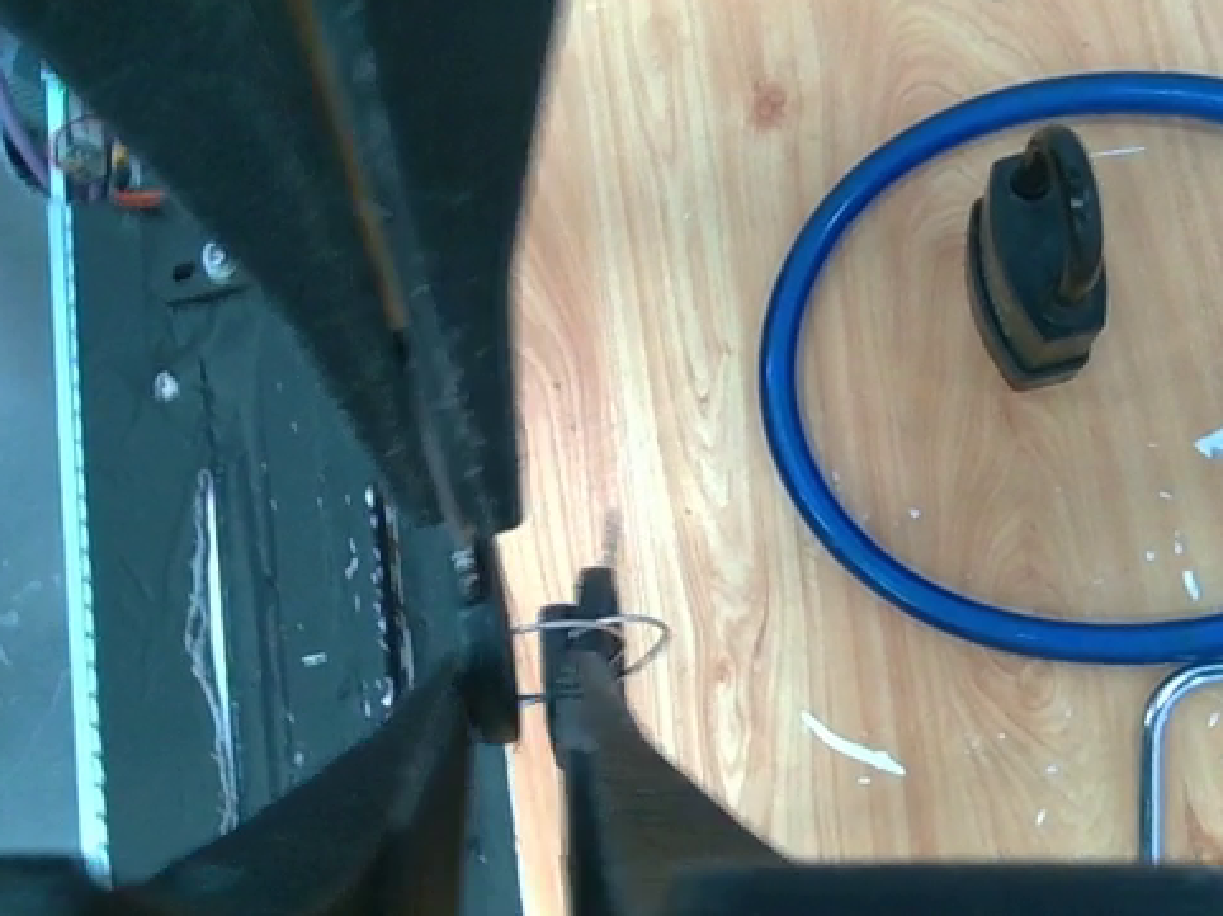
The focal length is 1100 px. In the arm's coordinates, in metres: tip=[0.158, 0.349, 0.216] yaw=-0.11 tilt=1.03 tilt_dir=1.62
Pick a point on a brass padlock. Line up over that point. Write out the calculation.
Brass padlock: pixel (1214, 673)
Going straight down, the gripper lands at: (716, 682)
Error right in the picture ≈ 0.139 m
Error up in the picture ≈ 0.002 m
Picture right, in the arm's axes = (cos(yaw), sin(yaw)) = (cos(-0.11), sin(-0.11)) = (0.994, -0.110)
Picture up, in the arm's axes = (-sin(yaw), cos(yaw)) = (0.110, 0.994)
Move = error right · picture right + error up · picture up = 0.139 · (0.994, -0.110) + 0.002 · (0.110, 0.994) = (0.138, -0.013) m
Target = tip + move = (0.158, 0.349) + (0.138, -0.013) = (0.296, 0.336) m
Distance to move = √(0.138² + (-0.013)²) = 0.139 m
Lined up before the move (within 0.02 m)? 0.139 ≥ 0.02, so no
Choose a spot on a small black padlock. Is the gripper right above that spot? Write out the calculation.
Small black padlock: pixel (1036, 260)
Going straight down, the gripper lands at: (716, 682)
Error right in the picture ≈ 0.092 m
Error up in the picture ≈ 0.108 m
Picture right, in the arm's axes = (cos(yaw), sin(yaw)) = (cos(-0.11), sin(-0.11)) = (0.994, -0.110)
Picture up, in the arm's axes = (-sin(yaw), cos(yaw)) = (0.110, 0.994)
Move = error right · picture right + error up · picture up = 0.092 · (0.994, -0.110) + 0.108 · (0.110, 0.994) = (0.103, 0.097) m
Target = tip + move = (0.158, 0.349) + (0.103, 0.097) = (0.261, 0.446) m
Distance to move = √(0.103² + 0.097²) = 0.141 m
Lined up (within 0.02 m)? 0.141 ≥ 0.02, so no
